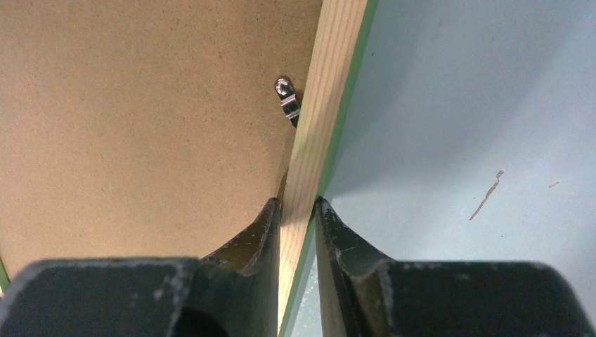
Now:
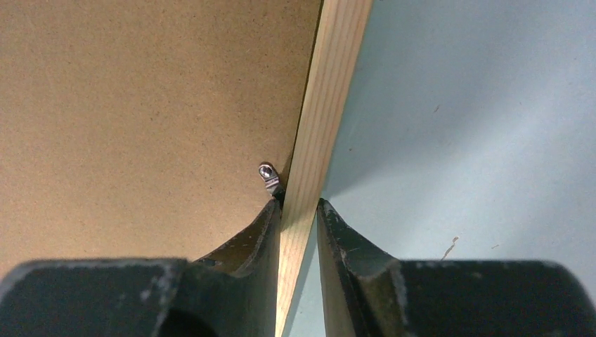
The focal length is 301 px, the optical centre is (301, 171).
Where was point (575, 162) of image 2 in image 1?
out of view
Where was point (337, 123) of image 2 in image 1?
[359, 17]
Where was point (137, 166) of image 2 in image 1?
[160, 89]
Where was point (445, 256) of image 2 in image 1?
[486, 199]
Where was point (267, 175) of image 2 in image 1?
[284, 93]
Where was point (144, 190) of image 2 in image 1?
[165, 117]
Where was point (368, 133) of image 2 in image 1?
[396, 34]
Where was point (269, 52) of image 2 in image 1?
out of view
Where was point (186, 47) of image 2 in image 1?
out of view
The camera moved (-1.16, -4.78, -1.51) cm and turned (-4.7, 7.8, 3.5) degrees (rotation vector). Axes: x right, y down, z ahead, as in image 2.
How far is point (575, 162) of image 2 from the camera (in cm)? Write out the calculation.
Same point in image 1: out of view, so can't triangulate
Depth: about 12.0 cm
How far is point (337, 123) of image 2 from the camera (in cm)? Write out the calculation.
Same point in image 1: (359, 17)
Lens distortion: small
Without the rotation = (359, 17) rotated by (4.7, -7.8, -3.5) degrees = (309, -15)
Parallax in y = -15 - 123 = -138 px
Pixels from centre = -15 - 171 = -186 px
Depth = (focal length * move down - pixels from centre * move ahead) / parallax = (301 * (-4.78) - (-186) * (-1.51)) / (-138) = (-1438.78 - 280.86) / (-138) = -1719.64 / (-138) = 12.5 cm
